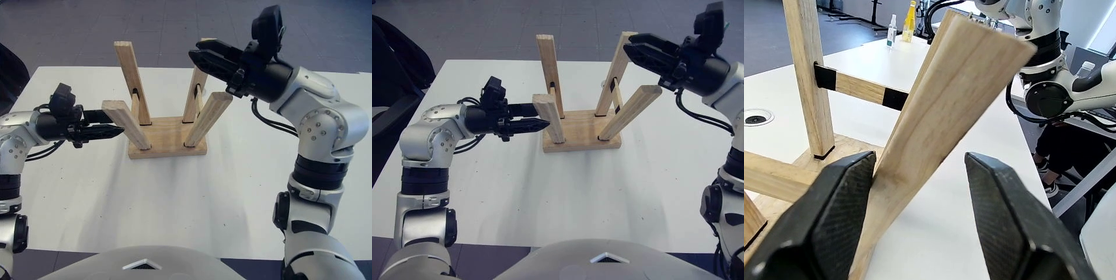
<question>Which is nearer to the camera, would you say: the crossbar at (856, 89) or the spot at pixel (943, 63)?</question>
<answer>Should be the spot at pixel (943, 63).</answer>
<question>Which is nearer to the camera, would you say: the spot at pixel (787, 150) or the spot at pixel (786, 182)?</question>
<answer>Should be the spot at pixel (786, 182).</answer>
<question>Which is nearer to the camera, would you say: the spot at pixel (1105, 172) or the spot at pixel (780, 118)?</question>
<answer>Should be the spot at pixel (780, 118).</answer>
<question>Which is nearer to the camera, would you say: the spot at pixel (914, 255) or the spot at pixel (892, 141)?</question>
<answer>Should be the spot at pixel (892, 141).</answer>
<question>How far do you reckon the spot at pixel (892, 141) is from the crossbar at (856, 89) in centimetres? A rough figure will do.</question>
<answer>Approximately 16 cm.</answer>
